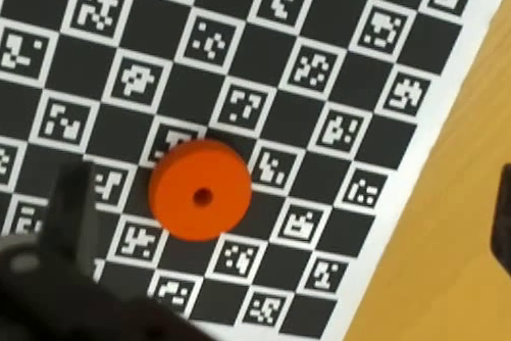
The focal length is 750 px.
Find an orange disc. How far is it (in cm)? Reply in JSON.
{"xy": [201, 174], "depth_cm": 26.0}
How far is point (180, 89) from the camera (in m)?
0.258
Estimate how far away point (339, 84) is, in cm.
27.0
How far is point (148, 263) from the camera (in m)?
0.282
